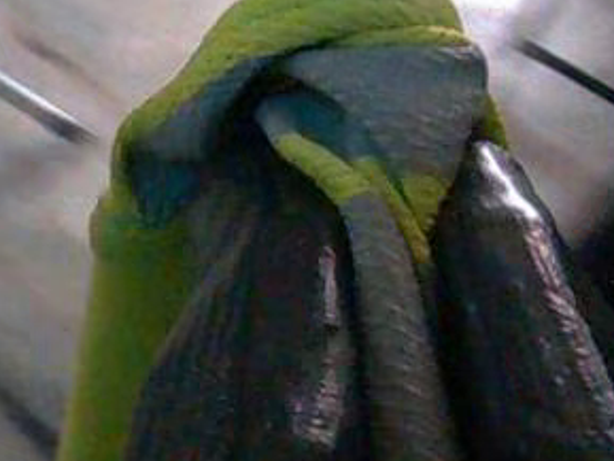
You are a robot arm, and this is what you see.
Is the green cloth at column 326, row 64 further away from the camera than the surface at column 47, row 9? No.
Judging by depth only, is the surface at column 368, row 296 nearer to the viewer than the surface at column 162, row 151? Yes.
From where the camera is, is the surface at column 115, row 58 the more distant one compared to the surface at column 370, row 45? Yes.
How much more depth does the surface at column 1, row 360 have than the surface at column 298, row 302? 0.760 metres.
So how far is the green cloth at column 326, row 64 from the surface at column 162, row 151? 0.020 metres.
